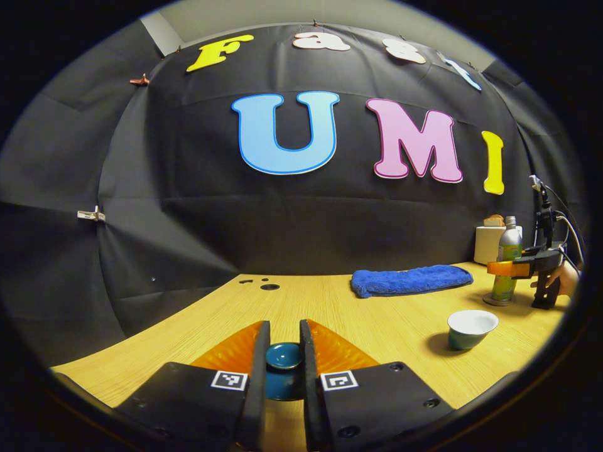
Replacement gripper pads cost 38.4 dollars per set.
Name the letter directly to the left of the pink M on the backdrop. A blue U
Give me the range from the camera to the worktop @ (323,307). 15.8 in
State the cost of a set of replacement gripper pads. A set of replacement gripper pads costs 38.4 dollars.
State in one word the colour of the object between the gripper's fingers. Teal
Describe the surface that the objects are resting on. The objects are on a light wooden tabletop.
